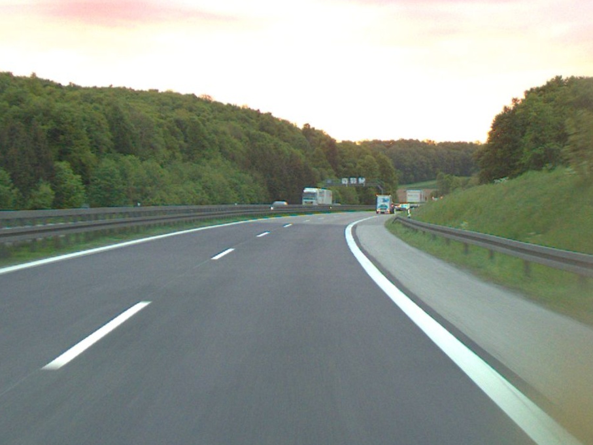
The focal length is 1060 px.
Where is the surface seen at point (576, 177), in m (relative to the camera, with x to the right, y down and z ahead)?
(9.56, -1.47, 35.90)

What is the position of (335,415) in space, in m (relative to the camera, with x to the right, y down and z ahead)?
(0.28, 1.34, 7.76)

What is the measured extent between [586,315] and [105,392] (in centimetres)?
780

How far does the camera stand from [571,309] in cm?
1492

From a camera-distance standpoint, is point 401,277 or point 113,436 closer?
point 113,436

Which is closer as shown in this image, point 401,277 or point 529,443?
point 529,443

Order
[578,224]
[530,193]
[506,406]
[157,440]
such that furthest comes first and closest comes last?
1. [530,193]
2. [578,224]
3. [506,406]
4. [157,440]

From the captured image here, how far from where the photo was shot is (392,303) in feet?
52.9

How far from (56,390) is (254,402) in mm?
1650

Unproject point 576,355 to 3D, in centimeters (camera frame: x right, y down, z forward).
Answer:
(285, 128, 1075)

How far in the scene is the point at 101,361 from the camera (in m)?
9.99

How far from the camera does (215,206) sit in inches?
2709

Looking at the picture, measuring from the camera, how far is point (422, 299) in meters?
16.9

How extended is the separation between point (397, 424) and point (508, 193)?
4334cm

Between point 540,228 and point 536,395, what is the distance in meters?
26.0

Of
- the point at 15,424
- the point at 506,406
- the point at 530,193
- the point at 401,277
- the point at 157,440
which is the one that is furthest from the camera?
the point at 530,193

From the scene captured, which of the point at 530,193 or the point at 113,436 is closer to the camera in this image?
the point at 113,436

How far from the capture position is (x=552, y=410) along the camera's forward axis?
7918 mm

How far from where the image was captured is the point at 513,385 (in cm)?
895

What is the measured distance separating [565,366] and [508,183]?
45.5 m

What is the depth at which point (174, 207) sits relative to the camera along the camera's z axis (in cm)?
5352

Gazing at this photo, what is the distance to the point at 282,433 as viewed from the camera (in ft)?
23.1

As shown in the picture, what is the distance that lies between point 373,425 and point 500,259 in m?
16.1
